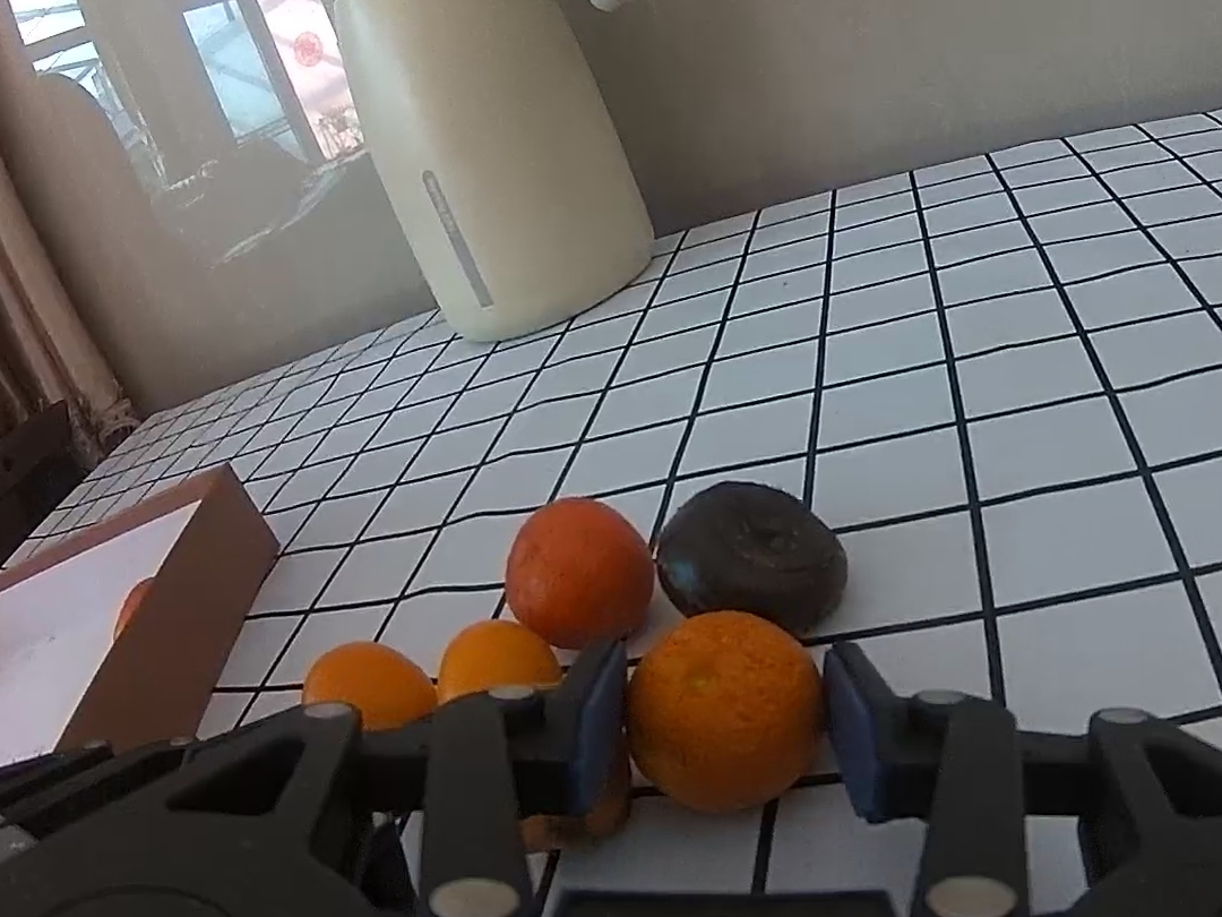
- What is the distance between the orange at pixel <724, 701> and the dark fruit at pixel <743, 548>, measured point to point? Answer in m. A rough figure will do.
- 0.07 metres.
- Do you know how wide the orange at pixel <724, 701> is? Answer in m. A rough figure will do.
- 0.03 metres.
- Given the dark fruit at pixel <743, 548> and the orange at pixel <724, 701>, return the one farther from the camera.
- The dark fruit.
